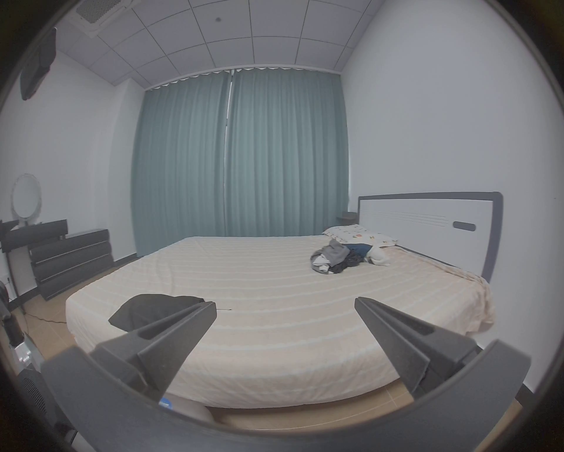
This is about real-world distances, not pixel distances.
Euclidean the point at column 204, row 143–the point at column 342, row 205 - 2.11 m
camera depth of the point at column 274, row 100 - 1.75 m
the point at column 204, row 143 camera distance - 1.78 m
